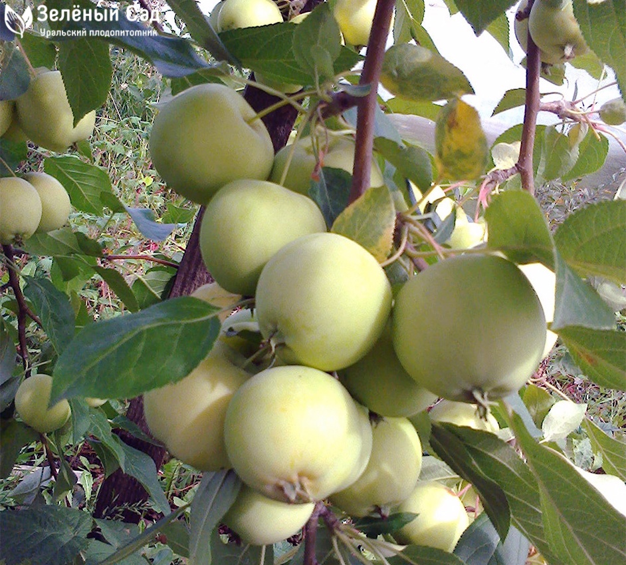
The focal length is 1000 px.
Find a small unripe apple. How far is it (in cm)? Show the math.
Position in the image: (296, 434)
Opposite edges: (226, 410), (367, 458)
Apparent size = sqrt((367 - 226)^2 + (458 - 410)^2) = 149 px
Physical size ≈ 6.1 cm
Depth = focal length * physical size / apparent size = 1000 * 6.1 / 149 = 40.9 cm
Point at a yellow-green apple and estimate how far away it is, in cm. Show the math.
Position in the image: (208, 141)
Opposite edges: (150, 142), (271, 140)
Apparent size = sqrt((271 - 150)^2 + (142 - 140)^2) = 121 px
Physical size ≈ 5.8 cm
Depth = focal length * physical size / apparent size = 1000 * 5.8 / 121 = 47.9 cm
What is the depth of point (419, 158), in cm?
48.7
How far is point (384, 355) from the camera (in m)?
0.436
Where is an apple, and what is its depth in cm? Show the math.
Position in the image: (470, 327)
Opposite edges: (393, 318), (544, 337)
Apparent size = sqrt((544 - 393)^2 + (337 - 318)^2) = 152 px
Physical size ≈ 6.1 cm
Depth = focal length * physical size / apparent size = 1000 * 6.1 / 152 = 40.1 cm
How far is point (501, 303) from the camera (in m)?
0.400
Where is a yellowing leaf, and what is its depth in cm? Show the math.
Position in the image: (460, 142)
Opposite edges: (455, 98), (464, 180)
Apparent size = sqrt((464 - 455)^2 + (180 - 98)^2) = 82 px
Physical size ≈ 3.6 cm
Depth = focal length * physical size / apparent size = 1000 * 3.6 / 82 = 43.9 cm
